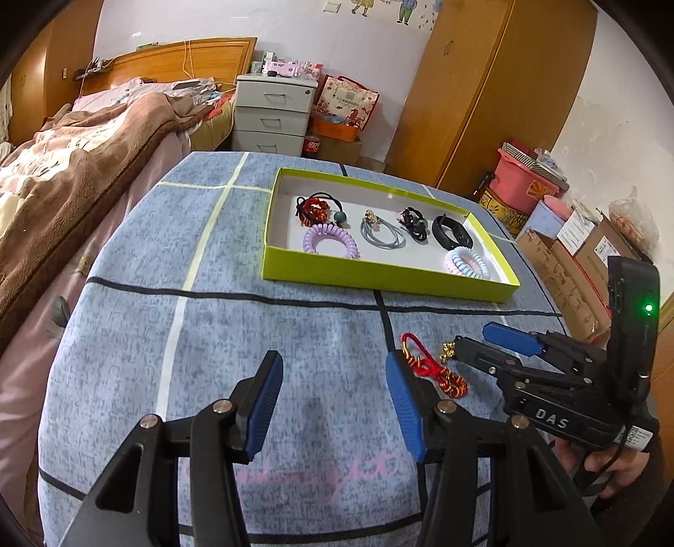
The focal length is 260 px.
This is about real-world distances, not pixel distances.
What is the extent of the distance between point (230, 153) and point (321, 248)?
255 millimetres

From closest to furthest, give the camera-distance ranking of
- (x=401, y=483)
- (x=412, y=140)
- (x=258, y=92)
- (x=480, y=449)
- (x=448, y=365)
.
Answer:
(x=480, y=449) → (x=401, y=483) → (x=448, y=365) → (x=258, y=92) → (x=412, y=140)

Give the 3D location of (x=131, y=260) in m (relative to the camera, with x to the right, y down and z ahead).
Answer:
(-0.175, -0.025, 0.174)

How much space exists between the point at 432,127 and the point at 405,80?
60.8 centimetres

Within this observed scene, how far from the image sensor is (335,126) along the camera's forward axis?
1333 millimetres

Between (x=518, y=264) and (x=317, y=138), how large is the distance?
4.503 ft

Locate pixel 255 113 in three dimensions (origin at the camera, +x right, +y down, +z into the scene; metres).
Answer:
(-0.385, -0.872, 1.024)

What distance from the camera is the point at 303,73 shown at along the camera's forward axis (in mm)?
1087

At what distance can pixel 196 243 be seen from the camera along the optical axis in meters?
0.207

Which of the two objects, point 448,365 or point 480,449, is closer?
point 480,449

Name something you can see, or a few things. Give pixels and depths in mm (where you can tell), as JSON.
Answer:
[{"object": "lime-green tray", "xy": [379, 276], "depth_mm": 207}, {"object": "red-and-gold cord charm", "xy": [434, 370]}, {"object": "wardrobe", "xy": [485, 84]}, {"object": "black band", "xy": [451, 232]}, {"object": "pink-blue coil", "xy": [466, 262]}, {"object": "table", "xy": [169, 337], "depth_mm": 146}]

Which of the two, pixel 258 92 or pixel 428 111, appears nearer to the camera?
pixel 258 92

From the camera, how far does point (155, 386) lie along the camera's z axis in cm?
12.3

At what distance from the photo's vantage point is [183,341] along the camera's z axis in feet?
0.485

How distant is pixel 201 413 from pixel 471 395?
192 mm

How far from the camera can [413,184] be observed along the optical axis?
0.413 metres

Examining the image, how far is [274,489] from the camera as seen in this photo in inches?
4.16

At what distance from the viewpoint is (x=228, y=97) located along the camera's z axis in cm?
102.1
